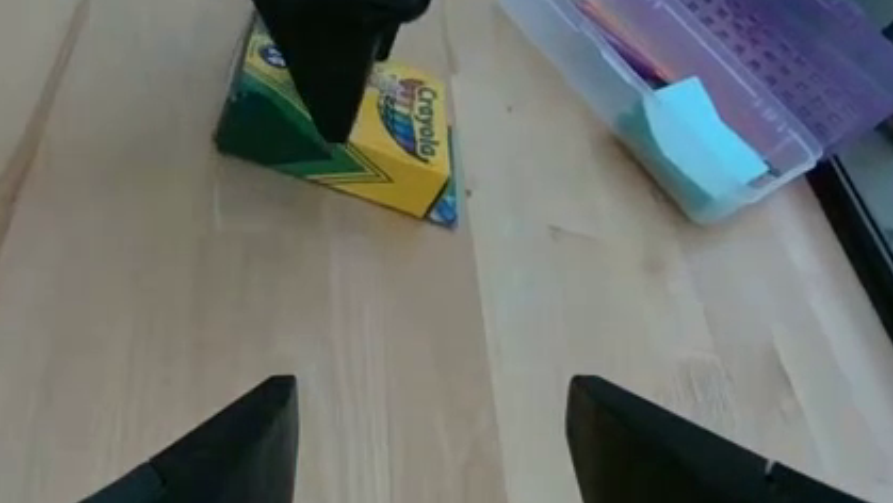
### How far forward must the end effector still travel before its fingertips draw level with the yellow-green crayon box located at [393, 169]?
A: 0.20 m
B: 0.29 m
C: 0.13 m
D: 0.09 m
A

